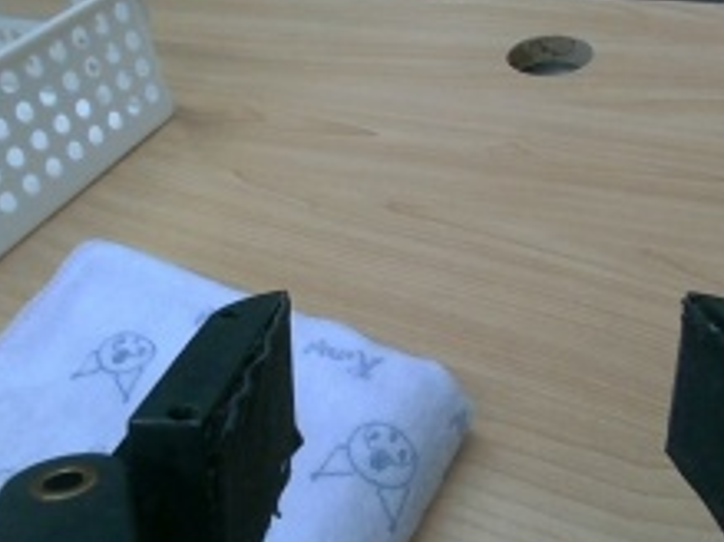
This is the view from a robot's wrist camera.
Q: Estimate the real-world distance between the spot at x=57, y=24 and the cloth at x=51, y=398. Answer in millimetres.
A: Somewhere around 189 mm.
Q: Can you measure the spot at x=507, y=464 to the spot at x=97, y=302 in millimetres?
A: Somewhere around 158 mm.
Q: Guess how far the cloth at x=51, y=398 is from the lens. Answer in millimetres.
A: Roughly 246 mm.
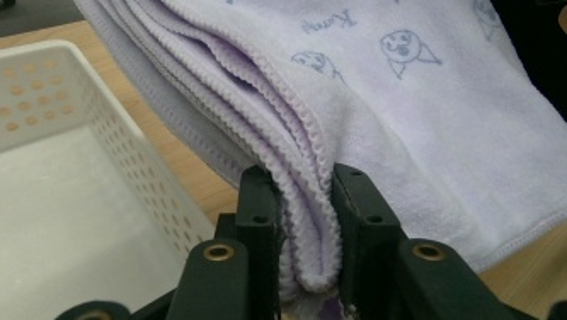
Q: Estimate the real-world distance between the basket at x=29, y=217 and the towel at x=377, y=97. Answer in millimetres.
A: Somewhere around 267 mm.
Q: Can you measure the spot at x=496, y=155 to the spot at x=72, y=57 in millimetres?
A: Somewhere around 302 mm.
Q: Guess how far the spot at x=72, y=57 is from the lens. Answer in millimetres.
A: Roughly 290 mm.
